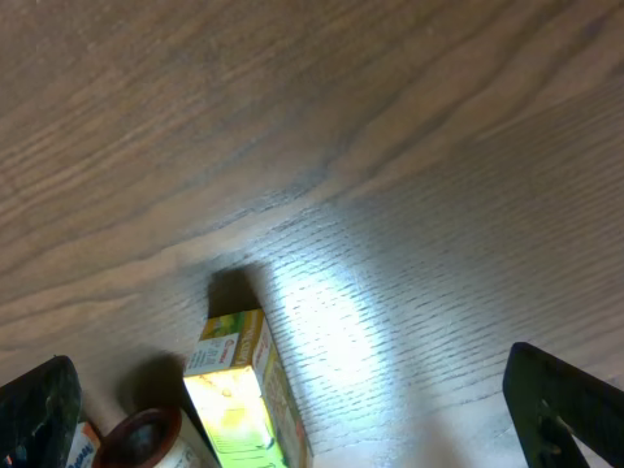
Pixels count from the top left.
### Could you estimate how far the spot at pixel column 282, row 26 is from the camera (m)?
0.204m or so.

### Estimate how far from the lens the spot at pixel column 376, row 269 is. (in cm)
The spot at pixel column 376, row 269 sits about 25.1cm away.

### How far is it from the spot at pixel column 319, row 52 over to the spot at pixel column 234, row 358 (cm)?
~16.2cm

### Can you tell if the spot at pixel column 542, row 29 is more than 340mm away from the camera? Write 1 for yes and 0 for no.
0

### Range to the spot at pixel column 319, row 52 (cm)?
Close to 20.8cm.

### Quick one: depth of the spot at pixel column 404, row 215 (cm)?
Depth: 23.8cm.

